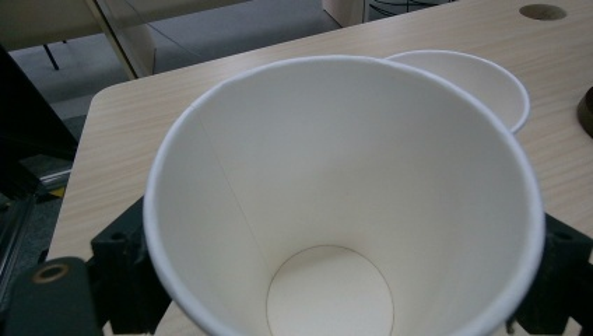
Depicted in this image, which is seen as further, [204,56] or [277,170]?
[204,56]

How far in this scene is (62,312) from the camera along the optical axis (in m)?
0.050

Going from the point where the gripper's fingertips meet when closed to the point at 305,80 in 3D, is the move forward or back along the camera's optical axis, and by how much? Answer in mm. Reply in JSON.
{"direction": "back", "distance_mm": 18}

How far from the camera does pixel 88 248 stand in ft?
0.684

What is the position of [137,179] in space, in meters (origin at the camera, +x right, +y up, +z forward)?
(-0.130, -0.010, 0.249)

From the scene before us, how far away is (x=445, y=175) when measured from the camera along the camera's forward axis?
87 mm

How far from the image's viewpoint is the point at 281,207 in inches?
5.11

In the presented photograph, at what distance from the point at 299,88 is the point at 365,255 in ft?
0.308

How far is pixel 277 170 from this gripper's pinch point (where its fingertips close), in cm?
1.8

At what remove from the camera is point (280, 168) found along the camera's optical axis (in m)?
0.113

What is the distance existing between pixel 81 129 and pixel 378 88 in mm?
1708

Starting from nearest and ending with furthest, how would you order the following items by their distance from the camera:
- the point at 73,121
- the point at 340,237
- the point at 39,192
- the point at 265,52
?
the point at 340,237, the point at 265,52, the point at 39,192, the point at 73,121

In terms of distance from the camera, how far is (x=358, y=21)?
5.480 feet

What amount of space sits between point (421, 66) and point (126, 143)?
258mm

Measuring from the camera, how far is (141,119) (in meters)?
0.305

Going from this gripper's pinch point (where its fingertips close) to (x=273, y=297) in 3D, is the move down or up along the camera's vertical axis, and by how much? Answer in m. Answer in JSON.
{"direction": "down", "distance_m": 0.055}

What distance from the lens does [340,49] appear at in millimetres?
362

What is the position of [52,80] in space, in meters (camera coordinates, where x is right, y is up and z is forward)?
(-1.478, 0.529, 1.828)

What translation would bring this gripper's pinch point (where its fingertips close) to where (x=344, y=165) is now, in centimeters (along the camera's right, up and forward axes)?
(0.8, 0.7, 0.4)

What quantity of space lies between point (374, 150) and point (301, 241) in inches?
2.77

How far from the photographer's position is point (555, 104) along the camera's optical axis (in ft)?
0.852

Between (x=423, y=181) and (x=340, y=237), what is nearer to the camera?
(x=423, y=181)

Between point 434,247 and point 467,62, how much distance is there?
113mm

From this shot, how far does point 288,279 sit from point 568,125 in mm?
257

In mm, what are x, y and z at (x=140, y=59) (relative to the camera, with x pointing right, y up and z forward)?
(-802, 559, 1561)

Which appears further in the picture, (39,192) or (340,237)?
(39,192)

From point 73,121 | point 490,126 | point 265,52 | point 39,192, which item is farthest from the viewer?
point 73,121
